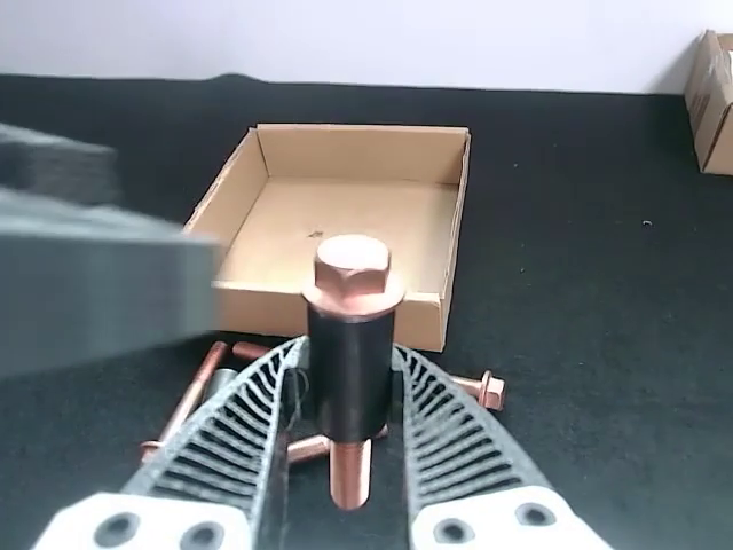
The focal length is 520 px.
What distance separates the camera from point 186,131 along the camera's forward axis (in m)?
0.478

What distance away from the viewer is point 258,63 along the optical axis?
0.512 metres

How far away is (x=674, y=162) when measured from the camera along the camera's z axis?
0.375 metres

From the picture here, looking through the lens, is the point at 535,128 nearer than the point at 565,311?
No

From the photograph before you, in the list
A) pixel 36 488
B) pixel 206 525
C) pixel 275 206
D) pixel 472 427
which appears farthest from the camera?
pixel 275 206

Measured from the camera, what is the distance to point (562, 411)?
0.251m

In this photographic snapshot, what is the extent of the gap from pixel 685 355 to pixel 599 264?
0.072 m

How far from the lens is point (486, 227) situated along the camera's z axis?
352 mm

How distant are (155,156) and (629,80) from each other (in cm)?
40.8

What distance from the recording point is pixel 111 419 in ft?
0.890

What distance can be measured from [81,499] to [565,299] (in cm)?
27.0

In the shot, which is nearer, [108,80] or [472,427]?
[472,427]

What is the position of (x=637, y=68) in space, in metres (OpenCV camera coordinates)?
(0.227, -0.164, 0.429)

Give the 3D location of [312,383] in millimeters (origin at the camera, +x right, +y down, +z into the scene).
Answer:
(-11, 27, 119)

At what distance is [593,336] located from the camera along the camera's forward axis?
0.917ft

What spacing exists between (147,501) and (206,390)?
0.634ft

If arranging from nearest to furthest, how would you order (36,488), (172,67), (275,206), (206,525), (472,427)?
(206,525) < (472,427) < (36,488) < (275,206) < (172,67)

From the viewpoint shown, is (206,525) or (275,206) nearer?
(206,525)

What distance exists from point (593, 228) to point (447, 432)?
0.281 metres

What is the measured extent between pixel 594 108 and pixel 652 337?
0.790ft

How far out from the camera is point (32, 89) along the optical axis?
1.948ft

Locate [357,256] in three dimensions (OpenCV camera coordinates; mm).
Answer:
(-1, -2, 106)

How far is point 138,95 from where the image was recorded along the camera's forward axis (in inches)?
21.50
